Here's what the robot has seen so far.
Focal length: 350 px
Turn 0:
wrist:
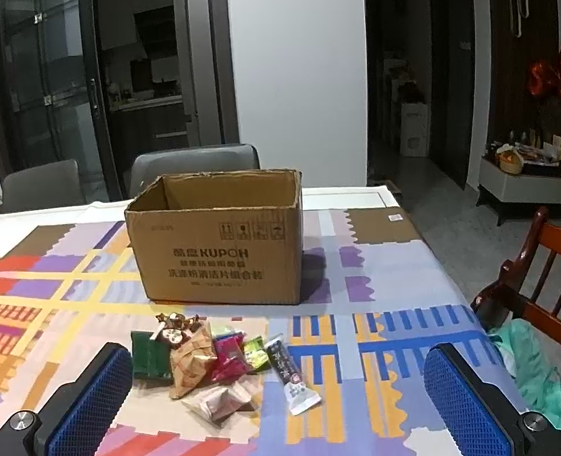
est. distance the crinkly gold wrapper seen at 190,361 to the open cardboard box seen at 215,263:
0.14m
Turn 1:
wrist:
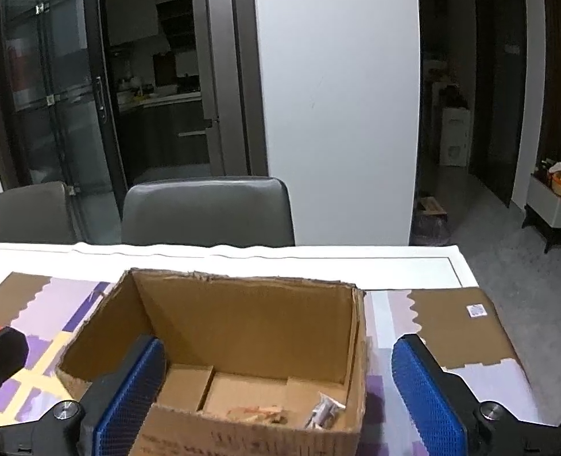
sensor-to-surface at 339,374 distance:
0.36m
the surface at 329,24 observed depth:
1.10m
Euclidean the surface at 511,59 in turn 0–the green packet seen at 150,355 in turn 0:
2.71m
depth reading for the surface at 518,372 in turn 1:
0.34m
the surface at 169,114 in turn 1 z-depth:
3.28m
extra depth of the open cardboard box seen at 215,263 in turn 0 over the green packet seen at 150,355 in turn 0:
0.07m
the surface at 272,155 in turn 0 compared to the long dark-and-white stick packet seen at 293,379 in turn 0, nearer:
the long dark-and-white stick packet seen at 293,379 in turn 0
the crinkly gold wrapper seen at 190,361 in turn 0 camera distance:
0.35m
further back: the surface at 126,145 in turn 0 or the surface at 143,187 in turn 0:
the surface at 126,145 in turn 0
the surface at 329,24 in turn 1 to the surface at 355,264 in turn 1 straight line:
0.93m
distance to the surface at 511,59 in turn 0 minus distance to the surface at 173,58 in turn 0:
-1.52m
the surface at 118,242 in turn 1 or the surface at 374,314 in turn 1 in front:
the surface at 374,314 in turn 1
